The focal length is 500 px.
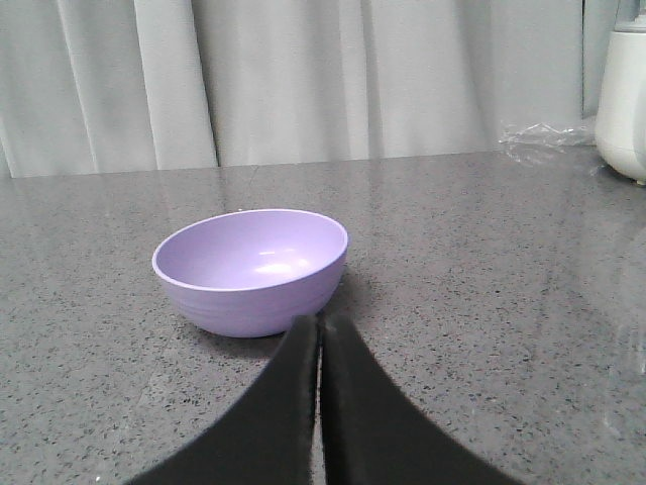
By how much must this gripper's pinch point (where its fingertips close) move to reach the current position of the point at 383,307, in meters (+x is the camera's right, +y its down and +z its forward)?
(0.045, 0.028, 0.244)

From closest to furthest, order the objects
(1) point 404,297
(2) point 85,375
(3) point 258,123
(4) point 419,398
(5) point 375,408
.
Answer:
(5) point 375,408 < (4) point 419,398 < (2) point 85,375 < (1) point 404,297 < (3) point 258,123

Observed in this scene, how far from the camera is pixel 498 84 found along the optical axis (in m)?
0.750

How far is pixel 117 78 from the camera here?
73.3 centimetres

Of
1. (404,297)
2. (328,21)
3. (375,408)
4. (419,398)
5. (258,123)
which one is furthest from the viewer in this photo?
(258,123)

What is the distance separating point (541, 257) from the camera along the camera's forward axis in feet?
1.390

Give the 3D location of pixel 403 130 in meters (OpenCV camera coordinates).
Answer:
(0.125, -0.148, 0.765)

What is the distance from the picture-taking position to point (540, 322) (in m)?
0.335

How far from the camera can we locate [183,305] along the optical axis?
1.007ft

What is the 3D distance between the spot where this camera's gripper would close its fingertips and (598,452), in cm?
18.9

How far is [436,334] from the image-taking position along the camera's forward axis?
33.0 centimetres

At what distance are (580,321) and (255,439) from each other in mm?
322

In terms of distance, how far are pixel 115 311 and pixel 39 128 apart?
1.676 ft

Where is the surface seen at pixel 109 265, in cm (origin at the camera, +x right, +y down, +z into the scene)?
(-19.4, 3.4, 46.3)

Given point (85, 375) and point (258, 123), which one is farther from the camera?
point (258, 123)

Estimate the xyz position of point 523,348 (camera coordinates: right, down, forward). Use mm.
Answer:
(125, 74, 312)

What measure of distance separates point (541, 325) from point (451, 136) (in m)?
0.476

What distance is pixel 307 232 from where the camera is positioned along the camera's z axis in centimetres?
38.7

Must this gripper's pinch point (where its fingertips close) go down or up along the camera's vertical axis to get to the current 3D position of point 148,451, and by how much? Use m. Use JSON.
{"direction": "down", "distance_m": 0.082}

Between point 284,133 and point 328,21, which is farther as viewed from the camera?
point 284,133

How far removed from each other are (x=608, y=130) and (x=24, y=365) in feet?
1.999

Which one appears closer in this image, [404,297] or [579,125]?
[404,297]

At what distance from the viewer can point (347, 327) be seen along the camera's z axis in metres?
0.108

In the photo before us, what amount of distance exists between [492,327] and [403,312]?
0.060 meters

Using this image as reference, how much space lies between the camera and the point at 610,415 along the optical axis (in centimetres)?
25.6

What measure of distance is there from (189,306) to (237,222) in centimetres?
10.8

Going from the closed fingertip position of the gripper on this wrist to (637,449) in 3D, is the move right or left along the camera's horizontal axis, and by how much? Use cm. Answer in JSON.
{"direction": "right", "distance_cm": 14.8}
